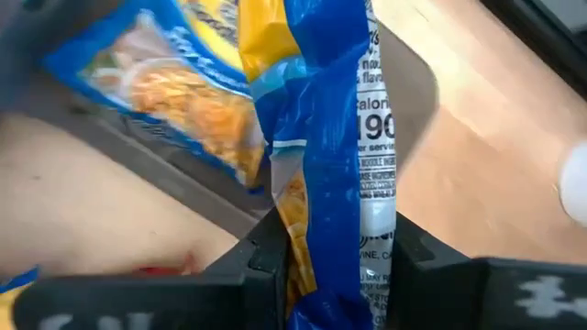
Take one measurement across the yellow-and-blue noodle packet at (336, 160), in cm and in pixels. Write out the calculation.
Actual size ~ 3.0 cm
Endpoints: (273, 171), (395, 150)
Apparent size = sqrt((395 - 273)**2 + (171 - 150)**2) = 124 px
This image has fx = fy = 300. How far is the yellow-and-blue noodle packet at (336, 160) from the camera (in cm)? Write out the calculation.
Distance from the camera = focal length * actual size / apparent size = 300 * 3.0 / 124 = 7.3 cm
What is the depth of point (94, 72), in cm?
15.6
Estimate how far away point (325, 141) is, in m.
0.07
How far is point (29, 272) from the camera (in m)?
0.19
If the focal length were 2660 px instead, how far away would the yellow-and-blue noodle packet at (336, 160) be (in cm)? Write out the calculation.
Distance from the camera = focal length * actual size / apparent size = 2660 * 3.0 / 124 = 64.4 cm
